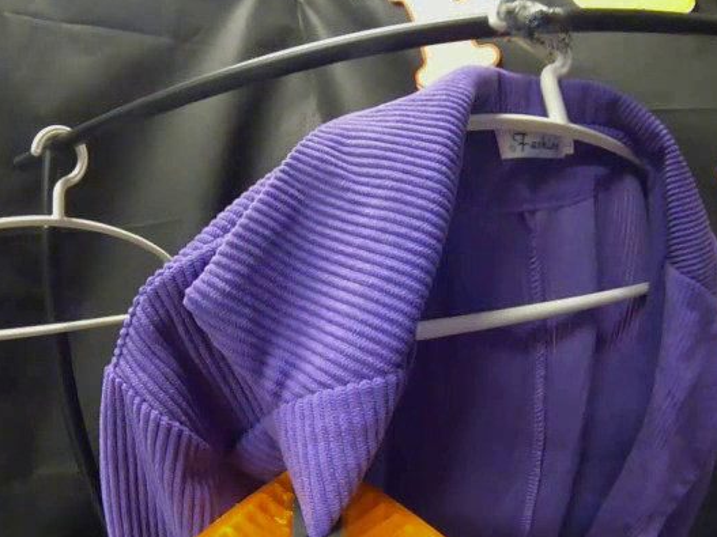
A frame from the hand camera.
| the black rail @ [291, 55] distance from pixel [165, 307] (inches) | 7 |
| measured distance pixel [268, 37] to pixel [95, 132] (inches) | 27 |
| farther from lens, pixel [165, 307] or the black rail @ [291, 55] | black rail @ [291, 55] |
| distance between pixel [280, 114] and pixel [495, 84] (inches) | 26 |
